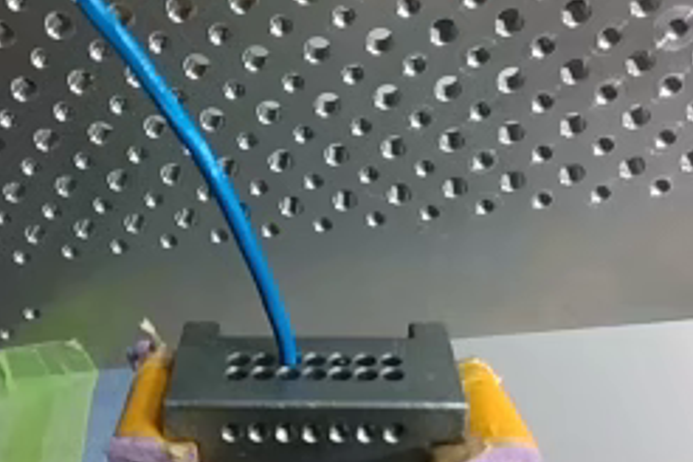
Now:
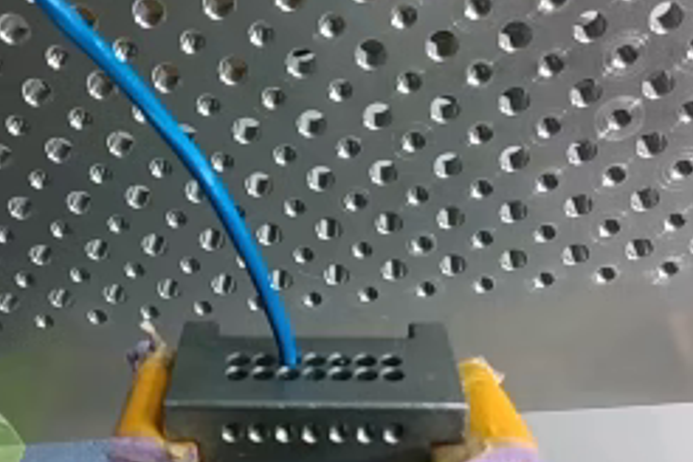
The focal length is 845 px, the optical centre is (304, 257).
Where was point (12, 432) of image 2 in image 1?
[86, 357]
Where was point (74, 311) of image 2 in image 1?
[148, 235]
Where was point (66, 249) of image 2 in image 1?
[142, 173]
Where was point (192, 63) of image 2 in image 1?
out of view
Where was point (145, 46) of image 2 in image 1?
out of view
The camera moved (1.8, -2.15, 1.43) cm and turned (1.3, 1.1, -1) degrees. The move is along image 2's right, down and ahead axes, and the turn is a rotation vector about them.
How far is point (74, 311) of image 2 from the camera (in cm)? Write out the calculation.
Same point in image 1: (148, 235)
Lens distortion: small
With the camera's turn undone = (148, 235) rotated by (-1.3, -1.1, 1) degrees = (131, 251)
Disparity in y = 251 - 311 = -60 px
Pixels from centre = 251 - 257 = -6 px
Depth = (focal length * move down - pixels from centre * move ahead) / disparity = (845 * (-2.15) - (-6) * 1.43) / (-60) = (-1816.75 - (-8.58)) / (-60) = -1808.17 / (-60) = 30.1 cm
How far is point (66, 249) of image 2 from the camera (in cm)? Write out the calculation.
Same point in image 1: (142, 173)
Lens distortion: small
With the camera's turn undone = (142, 173) rotated by (-1.3, -1.1, 1) degrees = (127, 189)
Disparity in x = 127 - 66 = 61 px
Pixels from centre = 127 - 304 = -177 px
Depth = (focal length * move right - pixels from centre * move ahead) / disparity = (845 * 1.8 - (-177) * 1.43) / 61 = (1521 - (-253.11)) / 61 = 1774.11 / 61 = 29.1 cm
